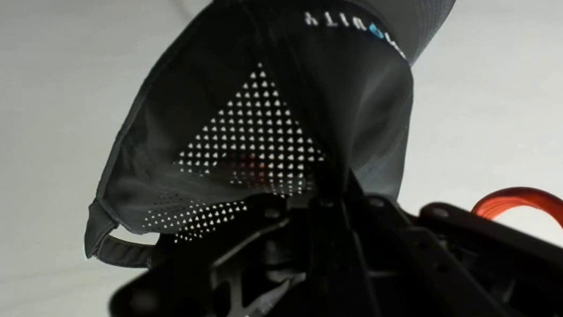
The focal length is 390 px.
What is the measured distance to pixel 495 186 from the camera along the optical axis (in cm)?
73.9

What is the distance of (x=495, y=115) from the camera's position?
78.0 cm

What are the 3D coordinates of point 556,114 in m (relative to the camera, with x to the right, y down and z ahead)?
(0.530, -0.085, 0.780)

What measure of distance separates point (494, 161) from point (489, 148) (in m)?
0.025

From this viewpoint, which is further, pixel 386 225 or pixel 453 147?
pixel 453 147

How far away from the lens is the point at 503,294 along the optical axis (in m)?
0.110

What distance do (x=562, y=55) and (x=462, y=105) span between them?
23.7 centimetres

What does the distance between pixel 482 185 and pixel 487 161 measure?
0.051 metres

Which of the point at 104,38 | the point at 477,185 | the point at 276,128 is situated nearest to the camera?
the point at 276,128

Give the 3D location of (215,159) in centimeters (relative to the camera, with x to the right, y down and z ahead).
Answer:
(-2.9, 0.0, 17.0)

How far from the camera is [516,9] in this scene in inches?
33.59

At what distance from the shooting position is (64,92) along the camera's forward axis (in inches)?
31.41

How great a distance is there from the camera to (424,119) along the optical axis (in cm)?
77.8

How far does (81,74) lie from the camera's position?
81.0cm

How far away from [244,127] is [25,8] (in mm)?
963

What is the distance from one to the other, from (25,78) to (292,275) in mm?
905

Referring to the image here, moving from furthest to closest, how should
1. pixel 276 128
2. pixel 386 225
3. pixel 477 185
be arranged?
pixel 477 185 → pixel 276 128 → pixel 386 225

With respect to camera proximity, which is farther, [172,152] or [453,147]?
[453,147]

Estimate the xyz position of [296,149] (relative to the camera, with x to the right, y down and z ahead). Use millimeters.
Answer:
(6, -4, 164)

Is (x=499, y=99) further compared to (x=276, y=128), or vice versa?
(x=499, y=99)

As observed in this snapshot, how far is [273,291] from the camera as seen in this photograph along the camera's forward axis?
0.405 ft

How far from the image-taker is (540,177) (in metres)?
0.744

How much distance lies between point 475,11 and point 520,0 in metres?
0.099
